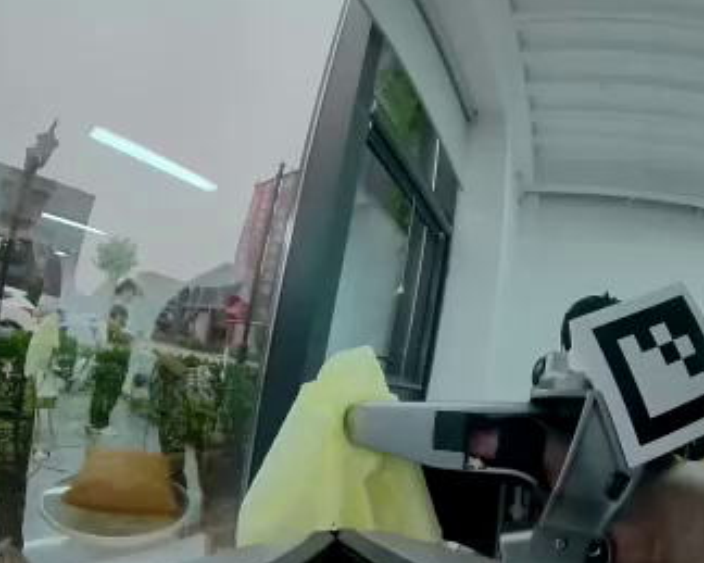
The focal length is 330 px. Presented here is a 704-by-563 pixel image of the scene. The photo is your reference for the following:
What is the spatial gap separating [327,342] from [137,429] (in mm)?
470

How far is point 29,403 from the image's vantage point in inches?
15.18

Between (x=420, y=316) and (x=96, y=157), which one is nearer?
(x=96, y=157)

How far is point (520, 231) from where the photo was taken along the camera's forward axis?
248.5 cm

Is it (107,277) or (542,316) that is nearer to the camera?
(107,277)

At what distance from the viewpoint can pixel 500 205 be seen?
1.64 meters

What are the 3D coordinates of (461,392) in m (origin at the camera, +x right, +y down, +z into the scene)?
(0.527, 0.501, 1.446)

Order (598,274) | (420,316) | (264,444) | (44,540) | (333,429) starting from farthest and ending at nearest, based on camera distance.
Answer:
(598,274) → (420,316) → (264,444) → (44,540) → (333,429)

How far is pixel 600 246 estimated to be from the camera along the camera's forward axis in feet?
7.25

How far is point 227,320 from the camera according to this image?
727mm

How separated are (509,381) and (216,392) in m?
2.12

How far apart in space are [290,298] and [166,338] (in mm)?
299

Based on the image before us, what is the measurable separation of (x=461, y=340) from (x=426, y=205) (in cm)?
63.2

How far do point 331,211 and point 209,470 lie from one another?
698 mm

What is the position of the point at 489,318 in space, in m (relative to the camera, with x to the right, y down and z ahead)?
(0.655, 0.154, 1.508)

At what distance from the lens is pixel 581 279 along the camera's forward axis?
7.237ft

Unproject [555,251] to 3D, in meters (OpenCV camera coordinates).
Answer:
(1.515, -0.289, 2.342)

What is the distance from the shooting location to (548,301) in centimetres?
225.3

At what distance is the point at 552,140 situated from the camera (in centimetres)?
212.9

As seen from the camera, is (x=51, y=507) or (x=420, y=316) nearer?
(x=51, y=507)

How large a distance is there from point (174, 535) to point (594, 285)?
2.77 meters

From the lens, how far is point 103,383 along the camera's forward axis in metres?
0.50

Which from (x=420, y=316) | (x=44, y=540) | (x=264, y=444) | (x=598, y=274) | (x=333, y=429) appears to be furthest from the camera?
(x=598, y=274)
